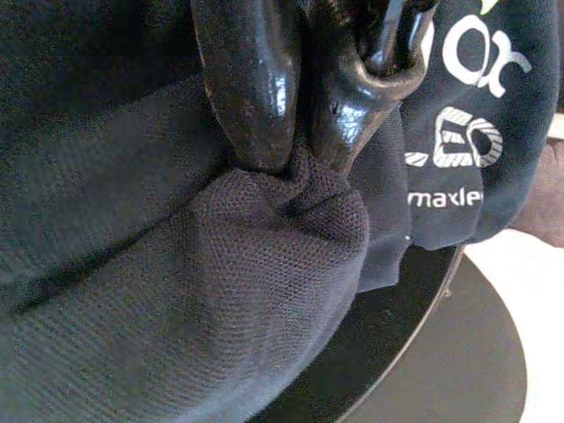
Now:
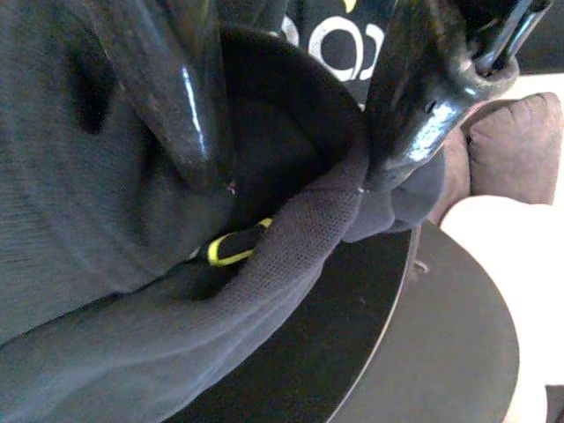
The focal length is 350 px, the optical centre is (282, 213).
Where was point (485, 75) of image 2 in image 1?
moved
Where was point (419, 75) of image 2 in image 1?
on the gripper
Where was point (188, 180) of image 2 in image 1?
moved
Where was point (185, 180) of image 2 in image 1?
moved
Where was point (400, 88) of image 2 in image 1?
on the gripper
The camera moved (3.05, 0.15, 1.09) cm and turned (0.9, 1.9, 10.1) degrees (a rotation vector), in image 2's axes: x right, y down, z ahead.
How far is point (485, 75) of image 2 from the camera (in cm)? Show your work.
Match in image 1: it moved, so can't triangulate
Depth ~ 5.6 cm
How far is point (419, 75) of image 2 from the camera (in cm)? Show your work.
Match in image 1: it moves with the camera, so can't triangulate
Depth ~ 6.0 cm
